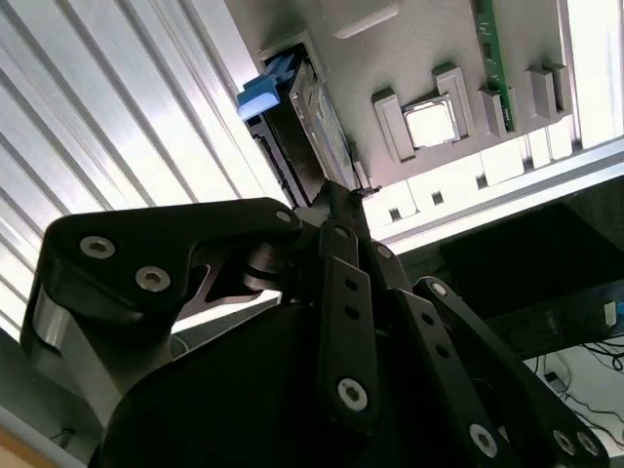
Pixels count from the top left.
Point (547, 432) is 25.7 cm above the tabletop.
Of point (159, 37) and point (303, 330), point (159, 37) is lower.
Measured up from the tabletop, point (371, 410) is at 26.6 cm.
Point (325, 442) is 27.1 cm above the tabletop.
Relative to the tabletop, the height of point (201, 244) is 23.2 cm.
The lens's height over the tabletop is 30.6 cm.
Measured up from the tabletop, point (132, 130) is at 0.0 cm.
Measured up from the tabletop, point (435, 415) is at 26.2 cm.
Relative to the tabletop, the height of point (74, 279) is 25.3 cm.
